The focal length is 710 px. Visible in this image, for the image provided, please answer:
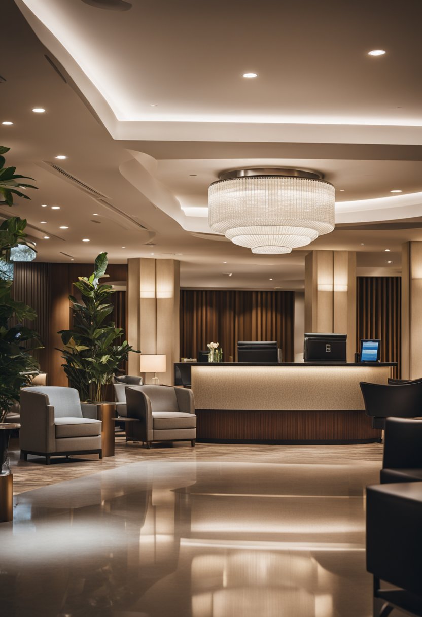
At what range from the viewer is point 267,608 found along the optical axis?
334cm

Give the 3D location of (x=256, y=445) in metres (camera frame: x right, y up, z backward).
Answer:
(0.66, -1.97, -10.18)

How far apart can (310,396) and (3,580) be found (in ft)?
22.7

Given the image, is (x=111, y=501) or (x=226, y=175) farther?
(x=226, y=175)

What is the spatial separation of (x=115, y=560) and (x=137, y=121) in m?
4.12

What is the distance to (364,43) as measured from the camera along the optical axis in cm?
511

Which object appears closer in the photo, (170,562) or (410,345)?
(170,562)

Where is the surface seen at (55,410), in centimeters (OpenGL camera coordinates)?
(-192, -126, -873)

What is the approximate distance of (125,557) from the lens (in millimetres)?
4191

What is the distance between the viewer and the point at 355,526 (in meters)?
5.07

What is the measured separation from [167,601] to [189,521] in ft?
5.78

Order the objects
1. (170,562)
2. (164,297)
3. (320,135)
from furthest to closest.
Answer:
(164,297), (320,135), (170,562)

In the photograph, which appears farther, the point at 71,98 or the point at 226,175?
the point at 226,175

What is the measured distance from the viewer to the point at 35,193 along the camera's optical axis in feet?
29.0

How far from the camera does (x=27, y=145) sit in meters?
6.80

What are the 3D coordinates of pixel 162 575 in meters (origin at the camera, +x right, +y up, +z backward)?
(-0.26, -1.45, -3.82)

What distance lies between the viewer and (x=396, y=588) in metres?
3.54

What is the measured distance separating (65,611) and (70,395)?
18.8 ft

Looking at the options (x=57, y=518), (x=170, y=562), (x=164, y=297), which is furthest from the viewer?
(x=164, y=297)

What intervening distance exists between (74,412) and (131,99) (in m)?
4.15

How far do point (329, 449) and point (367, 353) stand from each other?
1.77m

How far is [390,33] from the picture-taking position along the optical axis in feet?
16.2

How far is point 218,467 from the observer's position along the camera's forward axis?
7.96 metres
